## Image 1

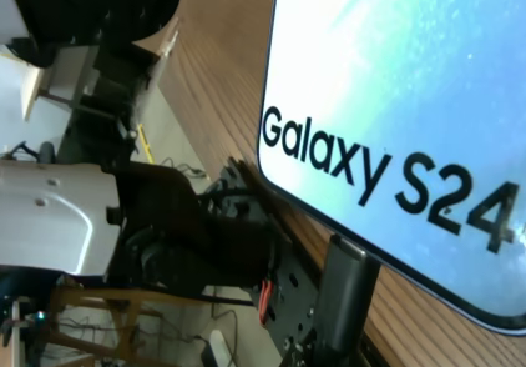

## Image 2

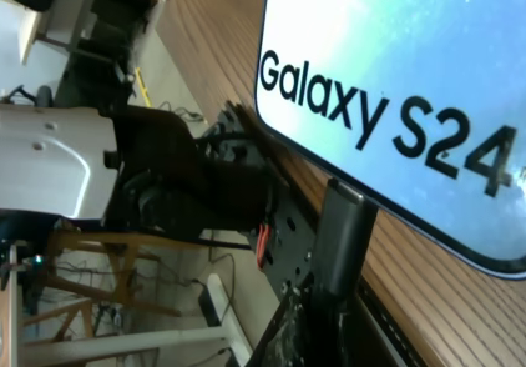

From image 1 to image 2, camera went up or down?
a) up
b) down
b) down
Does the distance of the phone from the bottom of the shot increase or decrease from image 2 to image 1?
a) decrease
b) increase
a) decrease
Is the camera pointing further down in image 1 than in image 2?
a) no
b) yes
a) no
